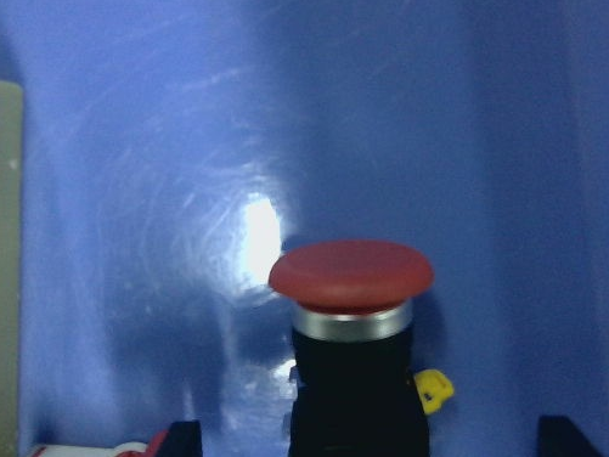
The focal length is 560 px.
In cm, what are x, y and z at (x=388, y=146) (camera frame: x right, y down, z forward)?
(2.2, -2.1, 14.5)

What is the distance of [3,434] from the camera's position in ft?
0.482

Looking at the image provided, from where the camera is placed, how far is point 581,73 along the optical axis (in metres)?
0.140

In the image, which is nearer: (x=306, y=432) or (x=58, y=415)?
(x=306, y=432)

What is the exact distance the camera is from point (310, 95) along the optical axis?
14.3 centimetres

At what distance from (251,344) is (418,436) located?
5.1 centimetres

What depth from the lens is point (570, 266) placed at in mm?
148

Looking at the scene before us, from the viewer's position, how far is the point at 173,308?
0.501 ft

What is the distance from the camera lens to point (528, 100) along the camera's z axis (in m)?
0.142

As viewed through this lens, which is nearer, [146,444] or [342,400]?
[342,400]

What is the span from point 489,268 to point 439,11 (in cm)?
6.7

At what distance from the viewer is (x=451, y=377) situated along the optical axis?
0.154m

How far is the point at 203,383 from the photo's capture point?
156 millimetres

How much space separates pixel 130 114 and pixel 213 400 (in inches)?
3.15

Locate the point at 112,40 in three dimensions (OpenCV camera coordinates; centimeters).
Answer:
(-4.8, -4.7, 14.3)

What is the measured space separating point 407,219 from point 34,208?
98 millimetres

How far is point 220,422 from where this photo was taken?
6.20 inches

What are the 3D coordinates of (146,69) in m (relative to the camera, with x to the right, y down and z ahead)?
(-0.040, -0.040, 0.144)

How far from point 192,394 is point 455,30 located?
0.390ft

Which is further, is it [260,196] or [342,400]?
[260,196]
